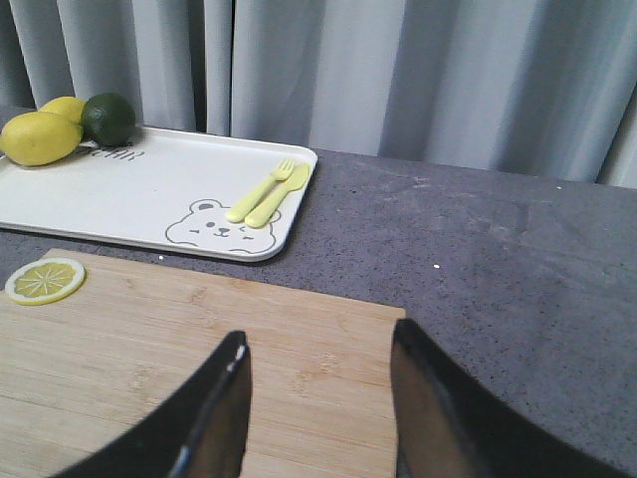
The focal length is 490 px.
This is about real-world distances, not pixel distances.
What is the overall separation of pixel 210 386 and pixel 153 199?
0.501 meters

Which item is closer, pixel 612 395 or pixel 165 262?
pixel 612 395

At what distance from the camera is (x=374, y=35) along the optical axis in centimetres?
64.5

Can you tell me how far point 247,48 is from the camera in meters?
0.665

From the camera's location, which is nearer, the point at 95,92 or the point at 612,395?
the point at 612,395

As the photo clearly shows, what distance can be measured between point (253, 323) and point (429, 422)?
1.028 feet

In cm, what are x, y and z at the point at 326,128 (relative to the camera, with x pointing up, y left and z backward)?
(15.1, -1.8, -75.1)

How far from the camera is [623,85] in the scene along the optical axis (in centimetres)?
61.9

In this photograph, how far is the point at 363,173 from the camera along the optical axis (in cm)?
65.5

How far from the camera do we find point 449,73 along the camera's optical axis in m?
0.677

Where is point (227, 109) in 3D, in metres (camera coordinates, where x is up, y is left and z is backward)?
(0.175, 0.130, -0.724)

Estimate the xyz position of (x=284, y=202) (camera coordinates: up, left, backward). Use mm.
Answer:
(29, 36, -565)

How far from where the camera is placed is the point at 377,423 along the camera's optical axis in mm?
316

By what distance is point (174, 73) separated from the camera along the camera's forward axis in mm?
703

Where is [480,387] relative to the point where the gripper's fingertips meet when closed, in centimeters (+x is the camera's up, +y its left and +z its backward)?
(0.5, -2.5, 3.3)

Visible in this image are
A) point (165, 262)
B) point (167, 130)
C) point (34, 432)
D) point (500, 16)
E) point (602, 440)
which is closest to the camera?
point (34, 432)

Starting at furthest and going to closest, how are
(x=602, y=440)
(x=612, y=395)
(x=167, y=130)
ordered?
1. (x=167, y=130)
2. (x=612, y=395)
3. (x=602, y=440)

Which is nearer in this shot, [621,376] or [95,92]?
[621,376]

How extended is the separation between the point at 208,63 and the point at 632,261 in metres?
0.575

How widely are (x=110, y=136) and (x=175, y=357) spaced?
1.285 ft

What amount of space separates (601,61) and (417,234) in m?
0.343

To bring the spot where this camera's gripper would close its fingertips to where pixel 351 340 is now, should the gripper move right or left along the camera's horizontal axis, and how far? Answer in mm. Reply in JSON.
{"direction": "right", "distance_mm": 25}

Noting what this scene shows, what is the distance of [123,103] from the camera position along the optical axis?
25.71 inches

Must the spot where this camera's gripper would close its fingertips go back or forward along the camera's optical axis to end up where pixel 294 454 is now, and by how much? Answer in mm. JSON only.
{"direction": "forward", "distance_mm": 178}

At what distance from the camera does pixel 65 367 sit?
340 mm

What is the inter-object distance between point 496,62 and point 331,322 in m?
0.440

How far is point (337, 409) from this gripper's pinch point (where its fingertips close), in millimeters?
224
